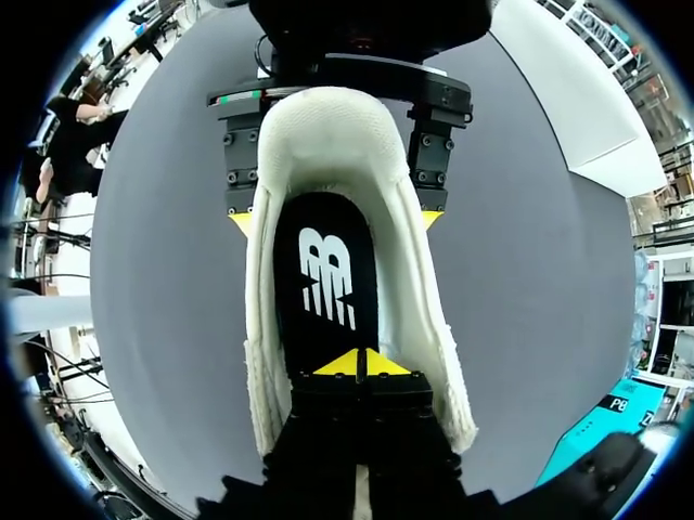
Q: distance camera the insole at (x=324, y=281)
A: approx. 121 mm
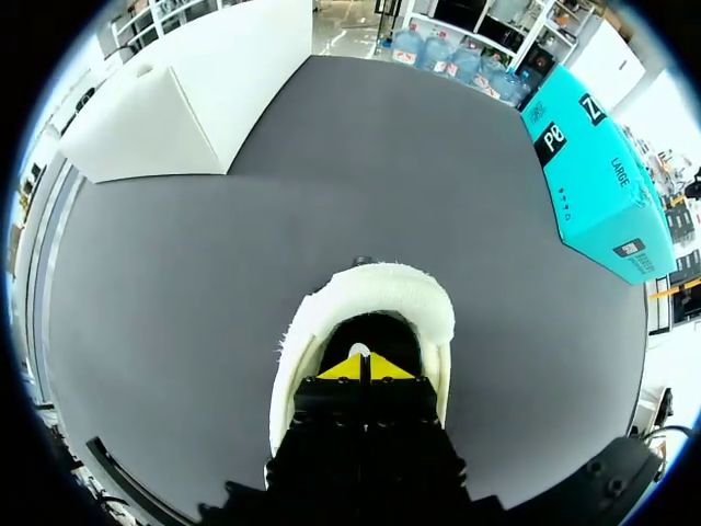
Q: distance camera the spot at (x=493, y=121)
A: approx. 269 mm
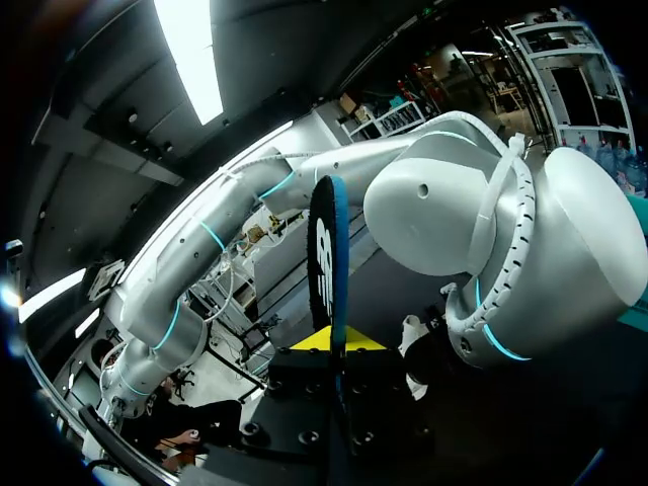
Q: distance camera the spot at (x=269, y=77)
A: approx. 2929 mm
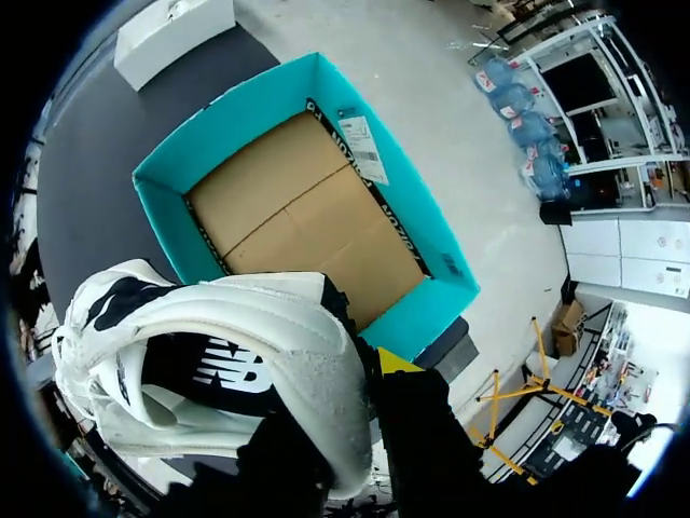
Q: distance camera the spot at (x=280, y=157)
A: approx. 336 mm
